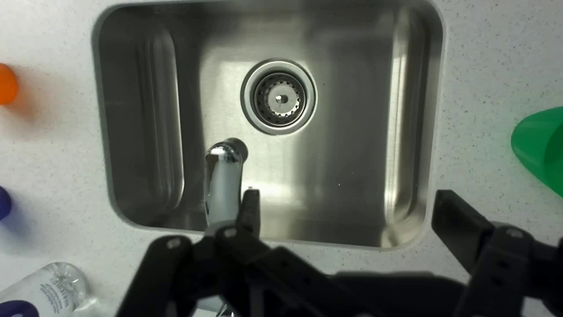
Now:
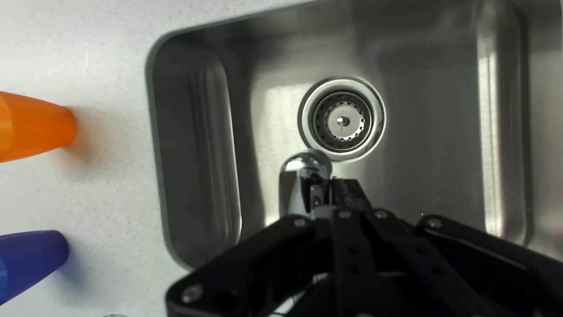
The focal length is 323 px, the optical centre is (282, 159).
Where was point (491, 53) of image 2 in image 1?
[403, 55]
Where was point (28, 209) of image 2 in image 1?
out of view
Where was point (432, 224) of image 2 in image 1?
on the gripper
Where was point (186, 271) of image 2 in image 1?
[129, 226]
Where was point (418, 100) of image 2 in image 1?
[344, 87]
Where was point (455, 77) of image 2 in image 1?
[374, 72]
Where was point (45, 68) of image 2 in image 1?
out of view
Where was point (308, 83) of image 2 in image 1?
[252, 62]
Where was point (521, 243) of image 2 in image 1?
[405, 213]
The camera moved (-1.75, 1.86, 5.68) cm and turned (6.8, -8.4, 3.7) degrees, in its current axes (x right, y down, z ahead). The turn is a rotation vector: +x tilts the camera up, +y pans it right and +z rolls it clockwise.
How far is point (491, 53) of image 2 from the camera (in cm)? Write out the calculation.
Match in image 1: (403, 55)
Lens distortion: small
Corrected for the turn = (403, 55) rotated by (-6.8, 8.4, -3.7) degrees = (449, 81)
Parallax in x = 449 - 491 = -42 px
Pixels from centre = 449 - 282 = 167 px
Depth = (focal length · move right - pixels from centre · move ahead) / parallax = (323 · (-1.75) - 167 · 5.68) / (-42) = (-565.25 - 948.56) / (-42) = -1513.81 / (-42) = 36.0 cm
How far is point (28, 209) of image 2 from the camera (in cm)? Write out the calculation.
Match in image 1: out of view, so can't triangulate
Depth by eye ≈ 44.2 cm
